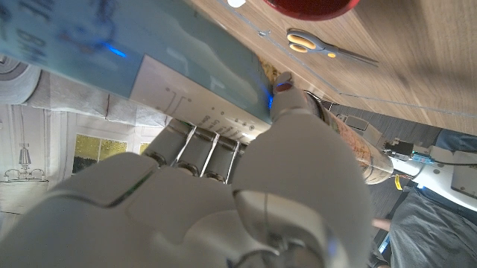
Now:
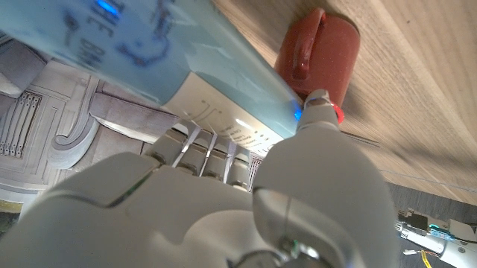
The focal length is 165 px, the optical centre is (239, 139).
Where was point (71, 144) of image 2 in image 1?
[12, 73]
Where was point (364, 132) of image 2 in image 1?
[367, 48]
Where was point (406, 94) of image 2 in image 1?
out of view
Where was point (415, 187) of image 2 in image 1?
[394, 114]
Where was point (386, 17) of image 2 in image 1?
out of view
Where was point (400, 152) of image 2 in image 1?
[399, 72]
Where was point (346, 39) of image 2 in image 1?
out of view
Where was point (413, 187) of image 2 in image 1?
[391, 114]
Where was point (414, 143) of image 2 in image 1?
[418, 58]
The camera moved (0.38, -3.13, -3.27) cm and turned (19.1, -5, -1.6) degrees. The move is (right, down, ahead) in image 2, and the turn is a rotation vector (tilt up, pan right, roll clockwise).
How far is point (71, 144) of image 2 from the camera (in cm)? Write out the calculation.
Match in image 1: (12, 73)
Lens distortion: small, but non-square pixels can throw off triangulation
Depth by eye ≈ 54.9 cm
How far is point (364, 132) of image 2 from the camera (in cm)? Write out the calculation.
Match in image 1: (367, 48)
Lens distortion: small, but non-square pixels can throw off triangulation
Depth by eye ≈ 36.2 cm
